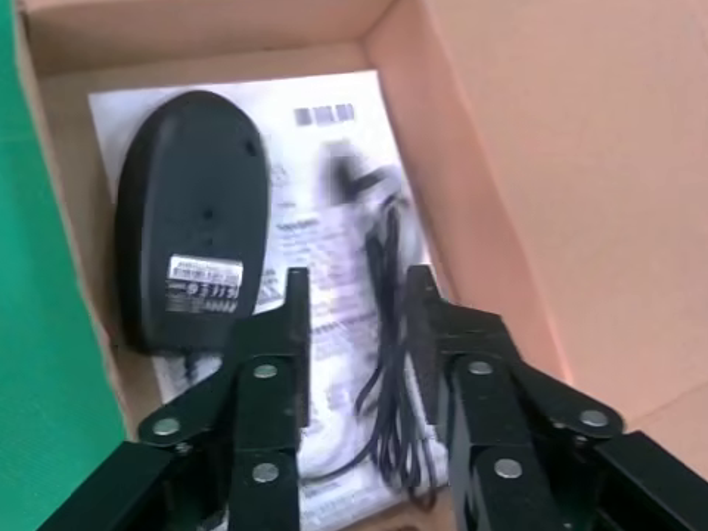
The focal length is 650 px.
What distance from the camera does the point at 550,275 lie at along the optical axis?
27.2 centimetres

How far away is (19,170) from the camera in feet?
0.84

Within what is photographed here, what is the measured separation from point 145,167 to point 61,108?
0.172 feet

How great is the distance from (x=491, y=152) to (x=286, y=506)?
0.22m

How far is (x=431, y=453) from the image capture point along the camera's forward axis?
0.28 meters

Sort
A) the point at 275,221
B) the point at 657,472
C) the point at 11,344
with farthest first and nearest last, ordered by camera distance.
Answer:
the point at 275,221, the point at 11,344, the point at 657,472

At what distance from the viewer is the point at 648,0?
0.33m

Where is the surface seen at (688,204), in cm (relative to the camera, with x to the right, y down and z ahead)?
(15.8, -2.9, 31.3)

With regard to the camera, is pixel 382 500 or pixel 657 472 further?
pixel 382 500

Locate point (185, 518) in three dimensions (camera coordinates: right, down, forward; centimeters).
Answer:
(-2.5, 3.7, 9.2)

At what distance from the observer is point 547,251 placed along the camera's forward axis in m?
0.28

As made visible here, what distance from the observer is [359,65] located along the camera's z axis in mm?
313

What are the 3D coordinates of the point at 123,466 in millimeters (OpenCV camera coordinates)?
(-31, 27, 85)

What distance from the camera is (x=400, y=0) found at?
29.0 cm

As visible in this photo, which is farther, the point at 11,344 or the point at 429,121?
the point at 429,121

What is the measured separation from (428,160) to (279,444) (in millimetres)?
227

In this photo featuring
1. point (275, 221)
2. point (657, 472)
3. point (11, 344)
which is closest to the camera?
point (657, 472)

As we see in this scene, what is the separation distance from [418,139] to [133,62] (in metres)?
0.13

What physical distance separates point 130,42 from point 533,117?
17.2cm

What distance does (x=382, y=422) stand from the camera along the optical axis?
0.920ft

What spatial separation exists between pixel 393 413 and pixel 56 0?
0.21 m

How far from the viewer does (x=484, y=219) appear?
28.0 centimetres

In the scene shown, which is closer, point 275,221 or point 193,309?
point 193,309
